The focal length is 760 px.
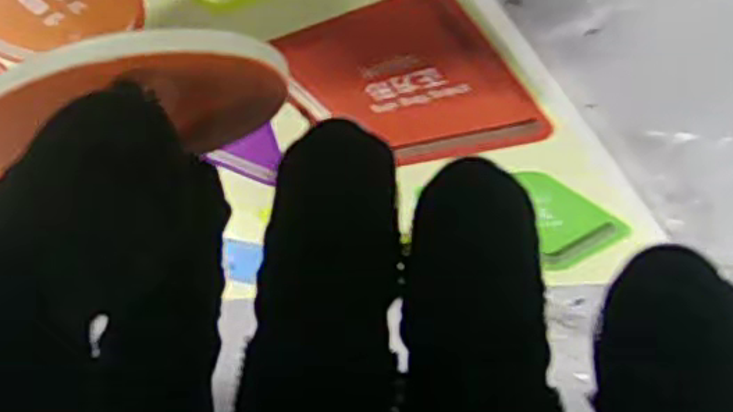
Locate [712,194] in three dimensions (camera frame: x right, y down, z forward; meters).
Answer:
(0.073, -0.002, 0.182)

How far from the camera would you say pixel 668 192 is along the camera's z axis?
0.604ft

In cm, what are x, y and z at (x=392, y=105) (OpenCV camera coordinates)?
(0.5, -2.2, 17.0)

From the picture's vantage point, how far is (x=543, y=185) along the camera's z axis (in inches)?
7.35

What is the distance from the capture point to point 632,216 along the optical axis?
194 mm

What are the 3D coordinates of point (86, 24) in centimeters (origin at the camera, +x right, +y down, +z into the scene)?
(-6.1, -4.0, 16.0)

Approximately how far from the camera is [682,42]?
0.145 m

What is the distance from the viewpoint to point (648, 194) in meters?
0.187

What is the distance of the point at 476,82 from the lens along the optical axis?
0.160 metres

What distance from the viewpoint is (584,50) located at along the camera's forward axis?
151mm

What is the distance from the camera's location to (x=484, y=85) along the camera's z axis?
160 mm

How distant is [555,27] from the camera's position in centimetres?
14.6
